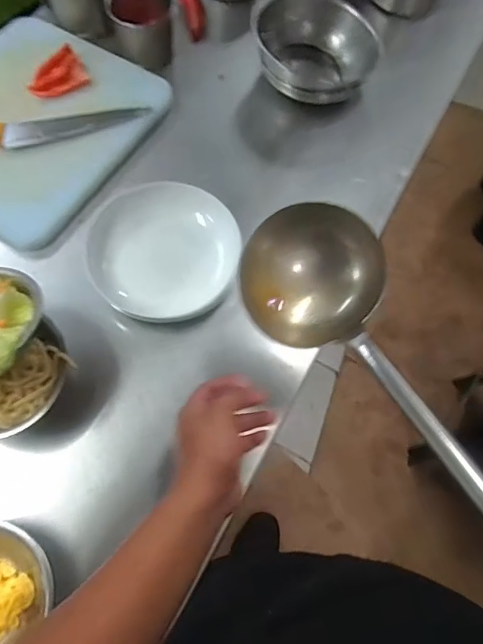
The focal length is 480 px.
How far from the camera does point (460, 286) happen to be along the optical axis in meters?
1.697

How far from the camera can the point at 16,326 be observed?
1.705 feet

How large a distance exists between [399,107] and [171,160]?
432 millimetres

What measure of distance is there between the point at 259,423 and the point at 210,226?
1.068 feet

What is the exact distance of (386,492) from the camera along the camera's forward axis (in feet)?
4.676

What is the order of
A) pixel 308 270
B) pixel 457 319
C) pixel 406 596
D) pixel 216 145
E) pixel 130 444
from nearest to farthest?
pixel 406 596 → pixel 308 270 → pixel 130 444 → pixel 216 145 → pixel 457 319

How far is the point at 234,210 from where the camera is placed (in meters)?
0.789

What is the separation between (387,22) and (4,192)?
848mm

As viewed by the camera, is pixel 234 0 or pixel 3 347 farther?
pixel 234 0

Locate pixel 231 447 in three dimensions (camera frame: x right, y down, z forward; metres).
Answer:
(-0.009, 0.117, 0.448)

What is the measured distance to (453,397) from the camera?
5.161 ft

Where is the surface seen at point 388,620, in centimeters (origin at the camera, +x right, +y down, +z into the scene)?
(10.8, 22.1, 35.6)

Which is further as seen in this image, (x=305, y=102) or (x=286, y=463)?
(x=286, y=463)

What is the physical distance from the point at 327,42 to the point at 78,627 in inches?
37.20

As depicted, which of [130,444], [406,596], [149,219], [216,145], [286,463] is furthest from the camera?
[286,463]

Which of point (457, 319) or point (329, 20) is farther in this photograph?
point (457, 319)

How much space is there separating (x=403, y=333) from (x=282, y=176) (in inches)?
40.76

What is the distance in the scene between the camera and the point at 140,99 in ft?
2.589

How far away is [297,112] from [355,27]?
175 millimetres

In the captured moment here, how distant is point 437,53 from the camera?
3.291 ft

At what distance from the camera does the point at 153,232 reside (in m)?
0.711

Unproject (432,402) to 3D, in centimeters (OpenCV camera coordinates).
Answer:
(63.6, 26.6, 159.3)

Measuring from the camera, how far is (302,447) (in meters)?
1.453
